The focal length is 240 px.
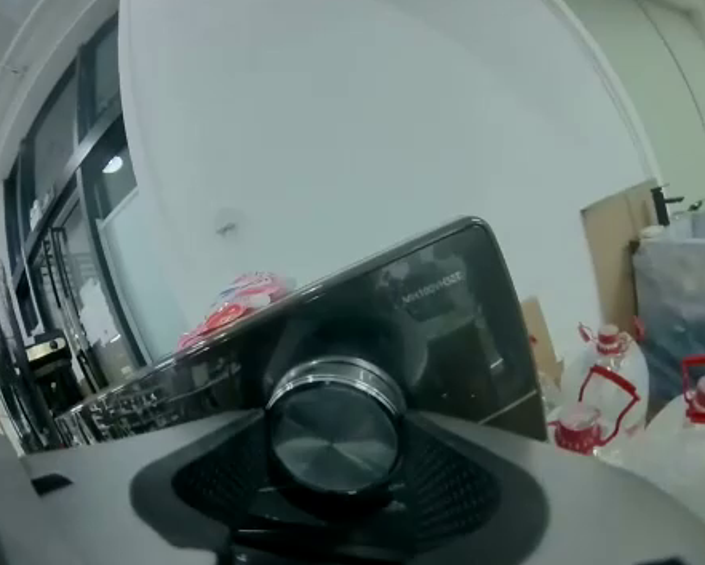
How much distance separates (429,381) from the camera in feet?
0.32

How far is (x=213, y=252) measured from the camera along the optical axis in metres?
0.90

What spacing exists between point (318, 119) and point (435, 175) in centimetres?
46.9

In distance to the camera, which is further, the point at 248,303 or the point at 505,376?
the point at 248,303

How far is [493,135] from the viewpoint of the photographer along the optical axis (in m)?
0.75

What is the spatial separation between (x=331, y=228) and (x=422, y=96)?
598mm

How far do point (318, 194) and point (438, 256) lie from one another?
0.81 metres

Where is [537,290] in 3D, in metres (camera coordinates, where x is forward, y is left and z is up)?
(0.801, -0.707, -0.022)

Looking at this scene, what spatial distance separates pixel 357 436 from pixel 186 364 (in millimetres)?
87

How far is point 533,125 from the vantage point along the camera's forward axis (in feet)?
2.40

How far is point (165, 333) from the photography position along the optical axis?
53.20 inches

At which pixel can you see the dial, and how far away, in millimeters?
(334, 439), 84 millimeters

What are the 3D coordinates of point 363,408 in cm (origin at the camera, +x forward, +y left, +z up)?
(8.3, -0.5, -4.7)

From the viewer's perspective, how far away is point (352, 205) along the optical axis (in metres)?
0.83

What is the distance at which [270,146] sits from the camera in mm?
827

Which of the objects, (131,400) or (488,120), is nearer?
(131,400)

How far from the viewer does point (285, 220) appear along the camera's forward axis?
85.8 centimetres

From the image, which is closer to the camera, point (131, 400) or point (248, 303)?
point (131, 400)
